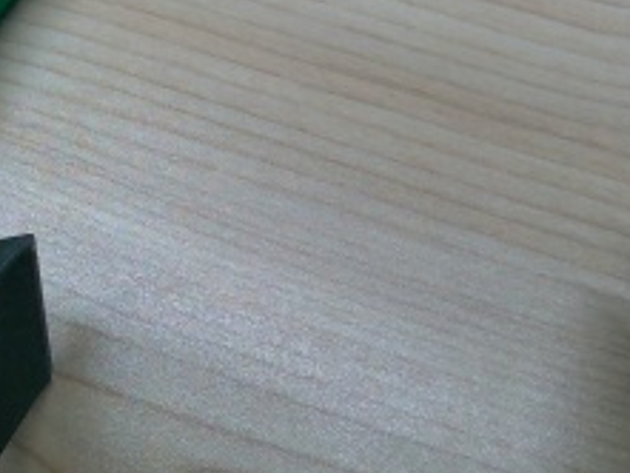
Need depth of the spot at [155, 420] from the camera.
Answer:
93 millimeters.
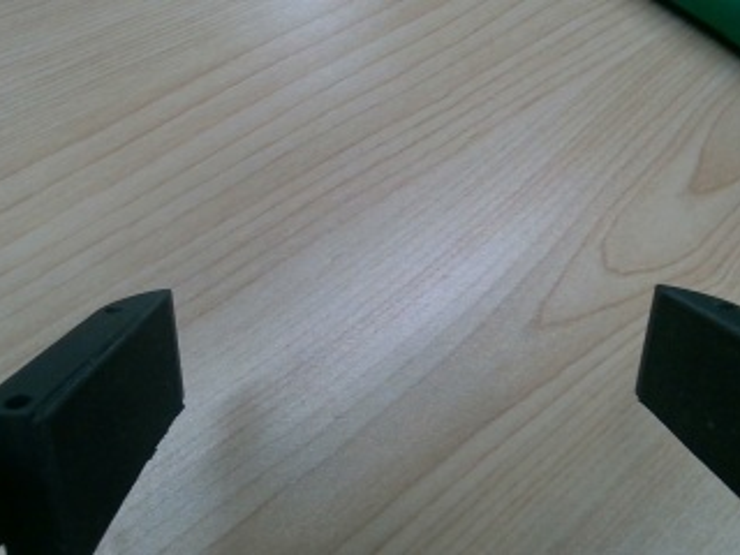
Need depth of the spot at [625, 72] from the camera.
Answer:
178 millimeters.
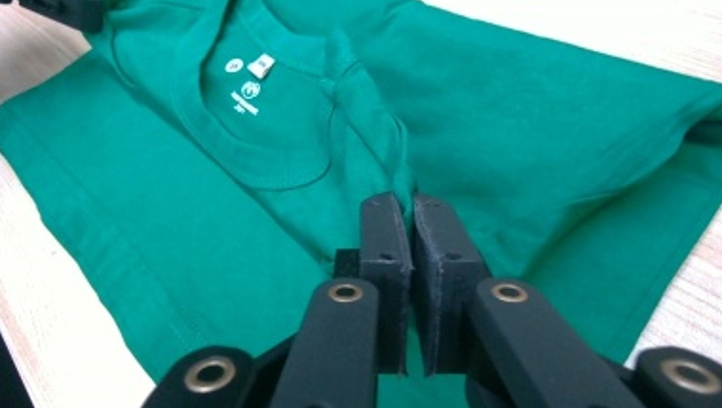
Need depth of the spot at [257, 177] from the camera.
Answer:
197 millimeters.
